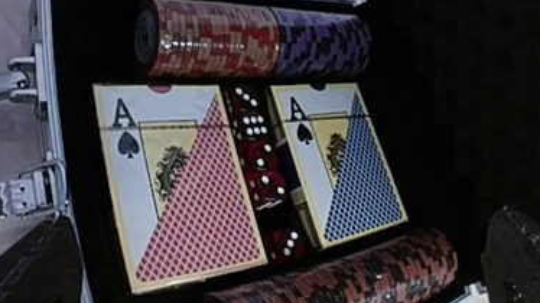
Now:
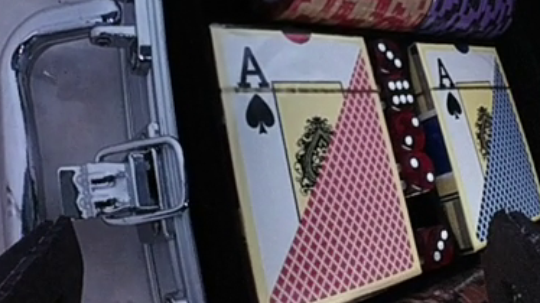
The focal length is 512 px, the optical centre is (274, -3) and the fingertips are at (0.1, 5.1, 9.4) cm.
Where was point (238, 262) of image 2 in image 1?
[111, 246]
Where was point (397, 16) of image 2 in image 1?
[249, 66]
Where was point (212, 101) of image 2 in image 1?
[94, 137]
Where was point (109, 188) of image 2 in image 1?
[22, 195]
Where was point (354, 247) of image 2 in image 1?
[204, 240]
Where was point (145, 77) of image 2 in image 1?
[45, 122]
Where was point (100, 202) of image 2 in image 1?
[17, 205]
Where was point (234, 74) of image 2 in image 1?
[110, 117]
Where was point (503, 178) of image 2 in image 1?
[355, 190]
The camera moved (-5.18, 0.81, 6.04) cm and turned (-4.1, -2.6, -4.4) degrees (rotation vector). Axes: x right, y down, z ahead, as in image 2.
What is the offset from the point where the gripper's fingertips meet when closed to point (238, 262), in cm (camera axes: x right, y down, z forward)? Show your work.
Match in image 1: (111, 246)
Lens distortion: too large to triangulate
Depth ≈ 11.9 cm
Right of the camera ≈ -0.9 cm
Down from the camera ≈ 6.8 cm
From the fingertips = (right, down, depth) − fingertips = (-0.9, 6.8, 11.9) − (0.1, 5.1, 9.4) = (-1.0, 1.7, 2.5) cm
Between the fingers? no
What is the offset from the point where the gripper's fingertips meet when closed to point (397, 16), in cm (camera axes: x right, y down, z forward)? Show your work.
Match in image 1: (249, 66)
Lens distortion: small
With the camera's turn undone = (249, 66) rotated by (4.1, 2.6, 4.4) degrees = (269, 28)
Disparity in x = 269 − 397 = -128 px
Pixels from centre = 269 − 274 = -5 px
Depth = (focal length × move right − pixels from centre × move ahead) / disparity = (512 × (-5.18) − (-5) × 6.04) / (-128) = (-2652.16 − (-30.2)) / (-128) = -2621.96 / (-128) = 20.5 cm
Right of the camera = (x − centre x) × depth / focal length = (397 − 274) × 20.5 / 512 = 4.9 cm
Down from the camera = (y − centre y) × depth / focal length = (16 − (-3)) × 20.5 / 512 = 0.8 cm
From the fingertips = (right, down, depth) − fingertips = (4.9, 0.8, 20.5) − (0.1, 5.1, 9.4) = (4.8, -4.3, 11.1) cm
Between the fingers? no
